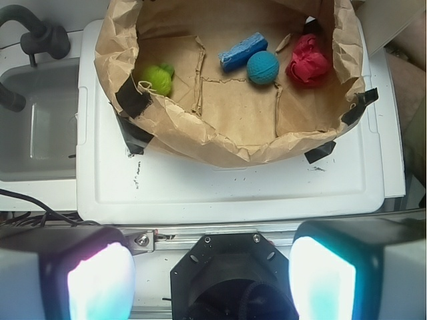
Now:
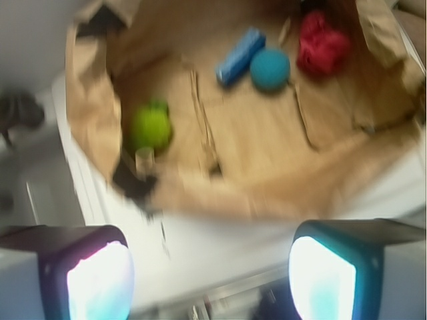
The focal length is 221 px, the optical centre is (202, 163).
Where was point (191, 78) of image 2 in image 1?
[199, 56]
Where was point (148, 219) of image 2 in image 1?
[130, 155]
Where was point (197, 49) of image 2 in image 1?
[212, 36]
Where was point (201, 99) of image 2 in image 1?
[203, 74]
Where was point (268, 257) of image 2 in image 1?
[216, 215]
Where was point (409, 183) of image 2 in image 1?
[348, 192]
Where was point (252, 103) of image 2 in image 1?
[241, 91]
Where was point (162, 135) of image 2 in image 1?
[163, 88]
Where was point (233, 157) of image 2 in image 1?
[213, 127]
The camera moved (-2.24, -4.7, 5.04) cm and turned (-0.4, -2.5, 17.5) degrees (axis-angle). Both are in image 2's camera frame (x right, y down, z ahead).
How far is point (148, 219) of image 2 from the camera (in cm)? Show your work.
Same point in image 1: (130, 155)
Lens distortion: small
With the camera's turn undone = (130, 155) rotated by (0.4, 2.5, -17.5) degrees = (141, 174)
Shift in y = 174 − 219 = -45 px
Pixels from centre = 174 − 163 = 11 px
Depth = (focal length × move down − pixels from centre × move ahead) ÷ shift = (221 × (-4.7) − 11 × 5.04) ÷ (-45) = (-1038.7 − 55.44) ÷ (-45) = -1094.14 ÷ (-45) = 24.3 cm
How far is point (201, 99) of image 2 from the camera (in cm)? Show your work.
Same point in image 1: (203, 74)
Lens distortion: small
With the camera's turn undone = (203, 74) rotated by (0.4, 2.5, -17.5) degrees = (185, 75)
Shift in y = 75 − 99 = -24 px
Pixels from centre = 75 − 163 = -88 px
Depth = (focal length × move down − pixels from centre × move ahead) ÷ shift = (221 × (-4.7) − (-88) × 5.04) ÷ (-24) = (-1038.7 − (-443.52)) ÷ (-24) = -595.18 ÷ (-24) = 24.8 cm
